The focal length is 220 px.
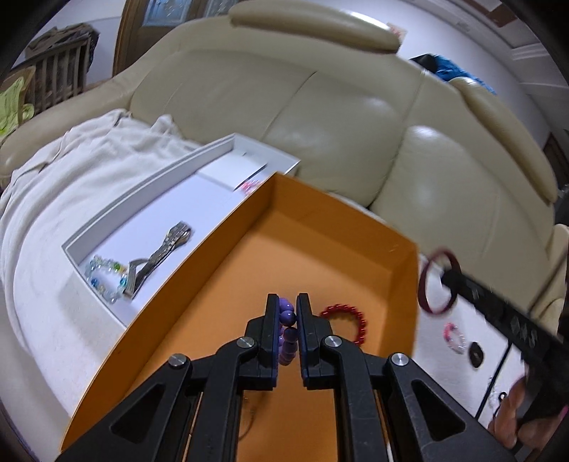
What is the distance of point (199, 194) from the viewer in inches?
11.13

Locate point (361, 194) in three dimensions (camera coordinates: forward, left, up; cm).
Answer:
(38.8, -14.5, 9.4)

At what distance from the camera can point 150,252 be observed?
0.20 metres

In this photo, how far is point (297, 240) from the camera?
27.0 cm

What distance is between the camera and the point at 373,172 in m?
0.37

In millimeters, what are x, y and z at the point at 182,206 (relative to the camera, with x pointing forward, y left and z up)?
(260, 133, 49)

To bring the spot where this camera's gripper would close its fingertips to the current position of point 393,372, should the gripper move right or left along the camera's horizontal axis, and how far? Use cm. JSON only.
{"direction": "right", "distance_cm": 3.5}

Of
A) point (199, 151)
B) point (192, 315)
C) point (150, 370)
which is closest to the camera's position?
point (150, 370)

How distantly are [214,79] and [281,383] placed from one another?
0.56 m

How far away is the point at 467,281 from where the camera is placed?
125mm

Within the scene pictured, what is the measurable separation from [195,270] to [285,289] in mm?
94

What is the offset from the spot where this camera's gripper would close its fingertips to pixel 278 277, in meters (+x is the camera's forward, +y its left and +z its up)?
(0.099, 0.006, 0.000)

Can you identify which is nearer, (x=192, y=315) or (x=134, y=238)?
(x=192, y=315)

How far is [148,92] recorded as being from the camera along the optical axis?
397 millimetres

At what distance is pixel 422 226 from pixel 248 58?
543mm

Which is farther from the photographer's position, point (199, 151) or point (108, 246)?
point (199, 151)

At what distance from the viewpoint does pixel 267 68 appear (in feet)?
1.22

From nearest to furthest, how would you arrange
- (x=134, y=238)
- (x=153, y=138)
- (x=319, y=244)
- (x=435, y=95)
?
(x=134, y=238) < (x=319, y=244) < (x=153, y=138) < (x=435, y=95)

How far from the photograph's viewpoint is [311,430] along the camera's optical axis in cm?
13.6

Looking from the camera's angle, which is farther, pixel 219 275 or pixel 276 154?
pixel 276 154

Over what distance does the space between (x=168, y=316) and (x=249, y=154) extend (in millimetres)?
312

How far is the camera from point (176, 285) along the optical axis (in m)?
0.15

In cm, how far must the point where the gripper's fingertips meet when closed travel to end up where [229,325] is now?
8.1

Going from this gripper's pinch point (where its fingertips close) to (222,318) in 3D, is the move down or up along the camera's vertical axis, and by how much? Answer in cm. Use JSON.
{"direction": "down", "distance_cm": 3.3}

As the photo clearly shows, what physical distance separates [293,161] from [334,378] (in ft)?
1.11

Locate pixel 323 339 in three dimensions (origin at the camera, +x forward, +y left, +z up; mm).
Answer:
(74, -14, -35)

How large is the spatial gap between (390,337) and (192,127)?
0.50 metres
